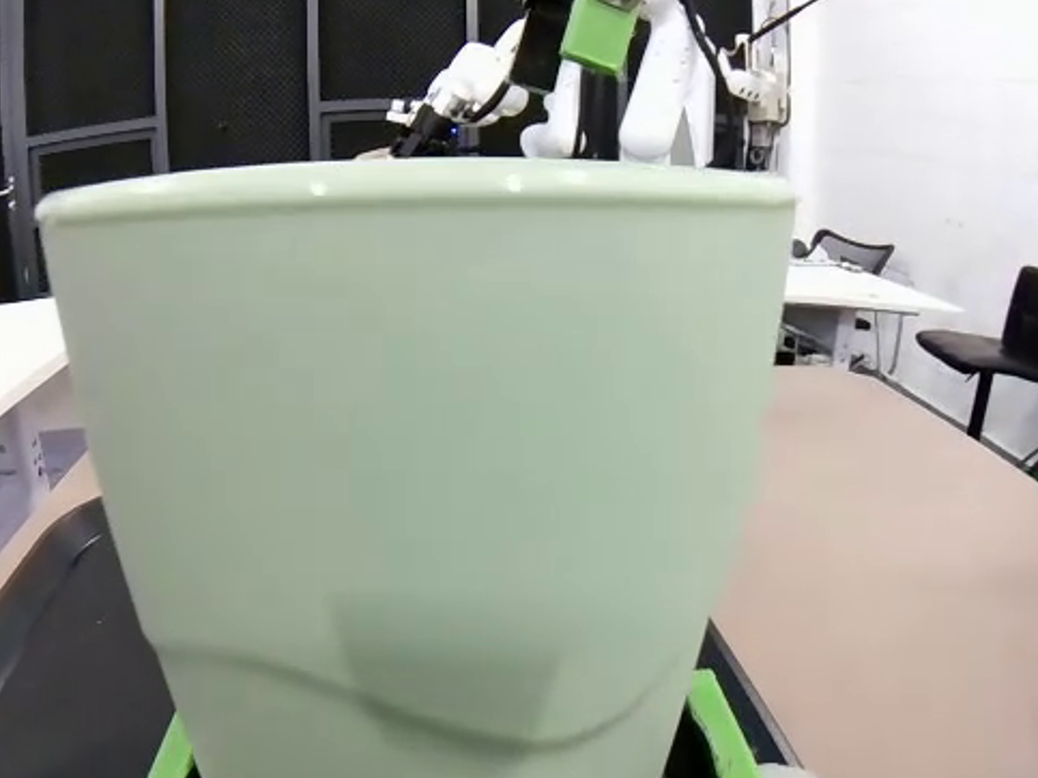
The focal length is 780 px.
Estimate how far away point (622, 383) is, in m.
0.061
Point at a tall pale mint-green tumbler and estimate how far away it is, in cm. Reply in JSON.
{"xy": [424, 411], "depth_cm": 6.0}
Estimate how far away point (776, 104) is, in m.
3.985
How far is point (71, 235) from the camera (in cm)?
6.0
